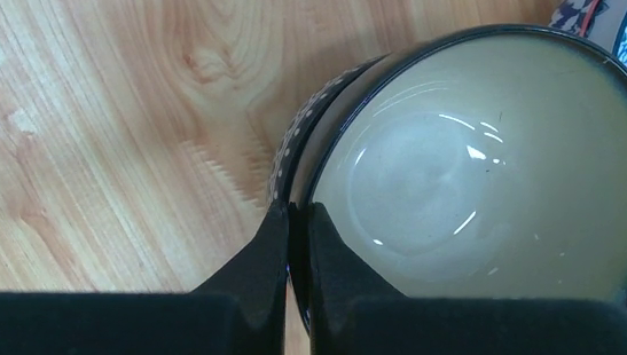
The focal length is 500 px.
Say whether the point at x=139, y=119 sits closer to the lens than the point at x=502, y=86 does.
no
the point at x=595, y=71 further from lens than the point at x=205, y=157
no
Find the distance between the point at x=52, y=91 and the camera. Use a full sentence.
The point at x=52, y=91 sits 7.3 inches from the camera.
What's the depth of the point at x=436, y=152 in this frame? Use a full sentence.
Measured from the camera, the point at x=436, y=152 is 7.2 inches away.
